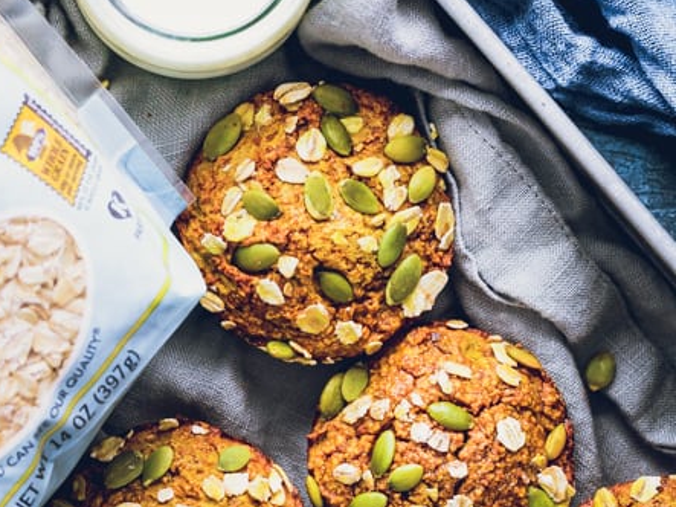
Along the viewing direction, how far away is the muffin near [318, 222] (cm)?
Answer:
52.4
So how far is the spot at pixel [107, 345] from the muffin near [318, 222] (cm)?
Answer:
6.8
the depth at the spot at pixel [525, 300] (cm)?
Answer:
54.1
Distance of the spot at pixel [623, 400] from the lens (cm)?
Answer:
55.0
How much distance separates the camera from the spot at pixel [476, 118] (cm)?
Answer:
53.8
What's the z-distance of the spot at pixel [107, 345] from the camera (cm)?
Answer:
49.3
